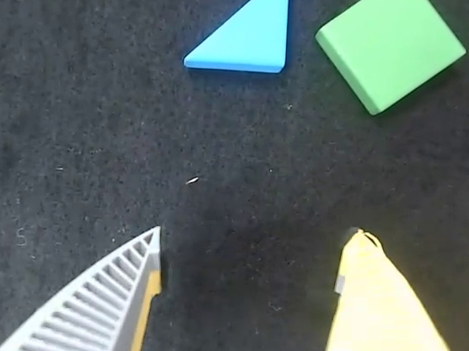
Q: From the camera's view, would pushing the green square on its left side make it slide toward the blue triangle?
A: no
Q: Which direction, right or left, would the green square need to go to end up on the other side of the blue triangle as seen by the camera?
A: left
